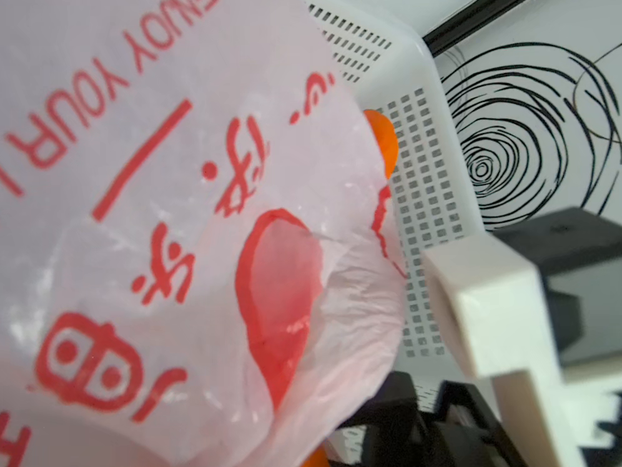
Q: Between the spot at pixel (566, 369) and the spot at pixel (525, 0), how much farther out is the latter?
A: 57.3 cm
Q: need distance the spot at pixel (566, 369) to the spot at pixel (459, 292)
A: 3.5 cm
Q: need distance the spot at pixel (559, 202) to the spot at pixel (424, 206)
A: 31.6 cm
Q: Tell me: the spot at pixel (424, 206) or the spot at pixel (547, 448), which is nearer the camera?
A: the spot at pixel (547, 448)
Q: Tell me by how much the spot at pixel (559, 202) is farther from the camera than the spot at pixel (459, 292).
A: 56.5 cm
